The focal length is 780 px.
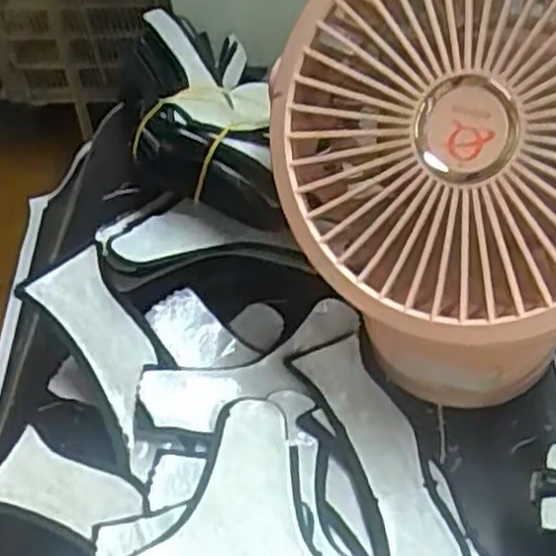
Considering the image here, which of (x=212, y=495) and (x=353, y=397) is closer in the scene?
(x=212, y=495)

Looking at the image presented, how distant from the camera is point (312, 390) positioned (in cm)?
29.8

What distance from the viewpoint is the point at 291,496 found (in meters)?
0.26

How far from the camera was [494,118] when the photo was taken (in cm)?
22.5

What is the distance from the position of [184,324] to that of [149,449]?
54mm

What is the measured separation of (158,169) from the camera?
0.33 m

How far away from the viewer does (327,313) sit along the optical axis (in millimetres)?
321

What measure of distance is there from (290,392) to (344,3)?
0.14m

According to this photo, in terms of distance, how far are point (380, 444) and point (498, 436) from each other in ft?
0.16

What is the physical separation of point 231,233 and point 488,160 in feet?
0.40

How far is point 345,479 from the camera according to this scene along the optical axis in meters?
0.28

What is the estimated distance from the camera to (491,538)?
262 millimetres

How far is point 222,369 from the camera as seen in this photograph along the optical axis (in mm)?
305

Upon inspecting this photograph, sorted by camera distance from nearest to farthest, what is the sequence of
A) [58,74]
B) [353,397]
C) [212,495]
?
[212,495], [353,397], [58,74]

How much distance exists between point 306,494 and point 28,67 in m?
1.18

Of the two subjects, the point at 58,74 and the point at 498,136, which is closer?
the point at 498,136

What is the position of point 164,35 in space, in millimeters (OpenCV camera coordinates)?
(-57, -123, 401)

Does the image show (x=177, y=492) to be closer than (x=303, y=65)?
No

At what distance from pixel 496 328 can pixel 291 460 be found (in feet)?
0.29

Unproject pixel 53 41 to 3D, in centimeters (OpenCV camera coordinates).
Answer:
(-33.5, -35.5, 119.7)

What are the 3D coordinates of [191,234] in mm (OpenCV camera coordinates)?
(-34, -17, 315)

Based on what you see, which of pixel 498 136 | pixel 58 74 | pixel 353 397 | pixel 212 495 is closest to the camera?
pixel 498 136

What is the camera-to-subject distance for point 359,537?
0.27 metres
